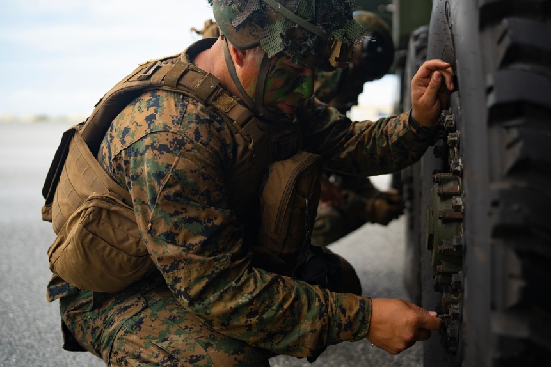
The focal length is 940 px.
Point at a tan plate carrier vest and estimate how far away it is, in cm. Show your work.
Pixel: (109, 206)
Edges: (42, 208), (320, 162)
Size in pixels = sqrt((320 - 42)^2 + (208 - 162)^2) = 282 px
True size: about 50.2 cm
Distance = focal length * true size / size in pixels = 940 * 50.2 / 282 = 167.3 cm
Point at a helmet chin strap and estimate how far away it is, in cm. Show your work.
Pixel: (258, 83)
Edges: (225, 37), (269, 117)
Size in pixels = sqrt((269 - 225)^2 + (117 - 37)^2) = 91 px
True size: about 16.3 cm
Distance = focal length * true size / size in pixels = 940 * 16.3 / 91 = 168.4 cm
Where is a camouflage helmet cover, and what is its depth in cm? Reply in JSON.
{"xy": [283, 8], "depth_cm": 159.3}
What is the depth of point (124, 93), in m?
1.654
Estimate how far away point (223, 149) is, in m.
1.622
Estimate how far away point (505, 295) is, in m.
1.189
